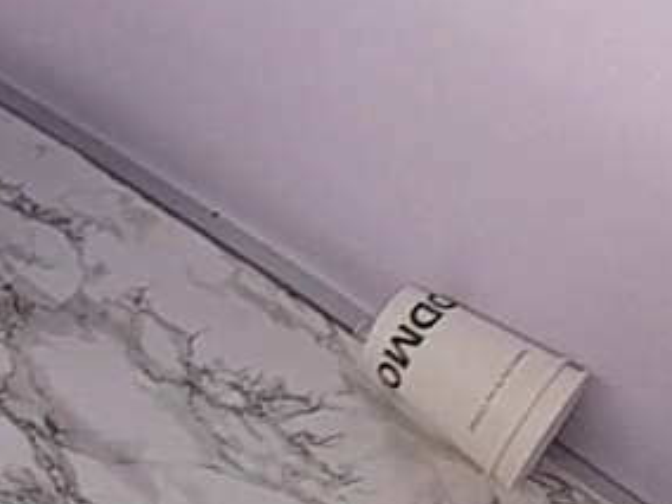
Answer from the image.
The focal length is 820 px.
Q: How far back from the lens is the spot at pixel (x=543, y=266) in mm? Digits only.
A: 494
Q: Estimate depth: the spot at pixel (x=273, y=100). Use mm. Digits only.
A: 544
Q: Taking depth into account, what's the distance between the spot at pixel (x=273, y=100) and the spot at pixel (x=512, y=185) in mm? Digits only.
A: 171
Q: Looking at this photo, would you say the spot at pixel (x=313, y=396) is nearer to the camera than the spot at pixel (x=469, y=13)? (yes/no)
A: no
Q: please estimate depth for the spot at pixel (x=526, y=289)
Use mm. Digits only.
A: 510
Q: For the log: distance between the spot at pixel (x=469, y=13) and the spot at pixel (x=313, y=396) in mm? Digits only.
A: 256
